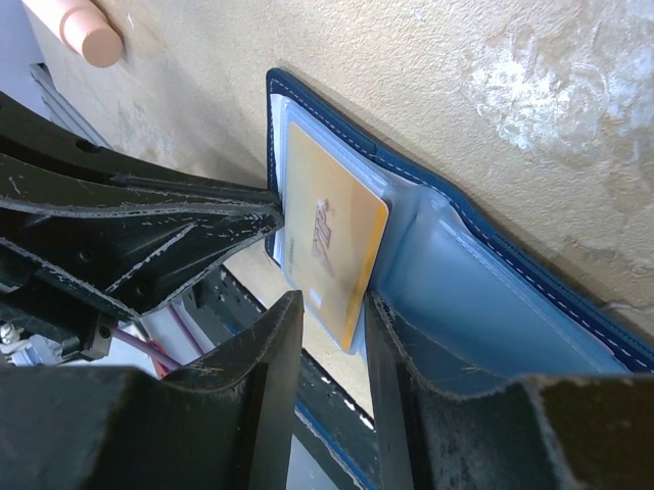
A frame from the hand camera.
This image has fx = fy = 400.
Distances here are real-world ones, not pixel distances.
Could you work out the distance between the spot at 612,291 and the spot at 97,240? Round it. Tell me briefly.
About 7 inches apart.
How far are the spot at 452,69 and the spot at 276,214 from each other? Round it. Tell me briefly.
Roughly 4 inches in a straight line.
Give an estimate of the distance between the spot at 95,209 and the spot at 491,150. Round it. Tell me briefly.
5 inches
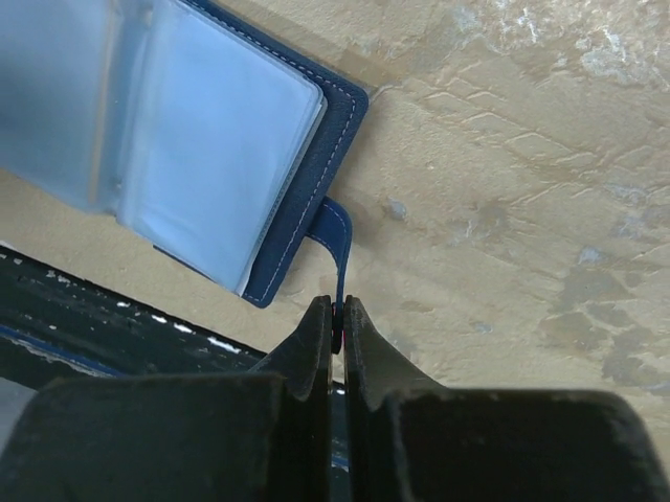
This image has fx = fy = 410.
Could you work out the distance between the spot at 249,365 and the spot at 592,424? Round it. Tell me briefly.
About 8 inches apart.
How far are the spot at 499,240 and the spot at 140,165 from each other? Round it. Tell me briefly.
Roughly 6 inches in a straight line.
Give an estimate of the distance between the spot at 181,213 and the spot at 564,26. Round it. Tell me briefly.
6 inches
